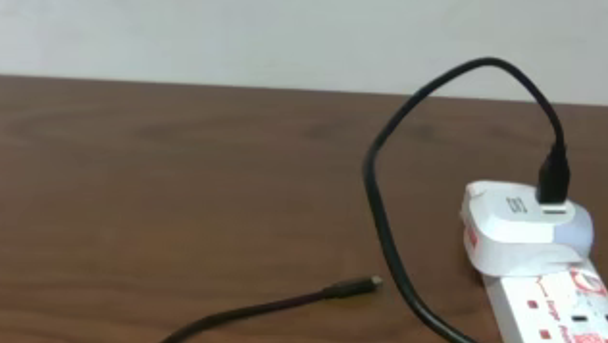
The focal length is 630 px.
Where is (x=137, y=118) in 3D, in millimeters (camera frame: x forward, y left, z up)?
(559, 140, 45)

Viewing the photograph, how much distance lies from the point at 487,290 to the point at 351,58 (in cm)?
30.8

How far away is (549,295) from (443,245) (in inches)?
3.69

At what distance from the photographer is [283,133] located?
1.768 ft

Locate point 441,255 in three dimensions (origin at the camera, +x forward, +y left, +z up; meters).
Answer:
(0.395, -0.089, -0.054)

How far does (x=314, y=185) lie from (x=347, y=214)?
0.044 metres

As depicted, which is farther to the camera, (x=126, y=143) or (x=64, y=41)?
(x=64, y=41)

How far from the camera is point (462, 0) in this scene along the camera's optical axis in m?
0.570

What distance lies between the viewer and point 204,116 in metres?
0.566

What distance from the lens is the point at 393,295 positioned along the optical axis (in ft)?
1.186

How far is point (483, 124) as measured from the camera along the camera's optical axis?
1.843 feet

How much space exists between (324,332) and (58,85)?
403mm

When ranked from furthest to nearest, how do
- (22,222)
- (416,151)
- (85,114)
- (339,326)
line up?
1. (85,114)
2. (416,151)
3. (22,222)
4. (339,326)

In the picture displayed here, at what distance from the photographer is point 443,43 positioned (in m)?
0.591

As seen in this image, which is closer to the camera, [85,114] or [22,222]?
[22,222]

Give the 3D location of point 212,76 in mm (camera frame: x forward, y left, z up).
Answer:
(618, 85, 91)

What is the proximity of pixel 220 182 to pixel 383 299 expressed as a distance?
0.167 meters

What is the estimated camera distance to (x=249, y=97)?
60.1cm

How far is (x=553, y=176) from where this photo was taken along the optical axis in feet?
1.092

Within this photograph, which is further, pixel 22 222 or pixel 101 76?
pixel 101 76

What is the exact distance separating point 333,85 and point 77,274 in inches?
12.66

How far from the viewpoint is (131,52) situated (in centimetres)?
61.1

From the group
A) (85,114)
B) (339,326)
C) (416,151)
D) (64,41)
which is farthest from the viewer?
(64,41)
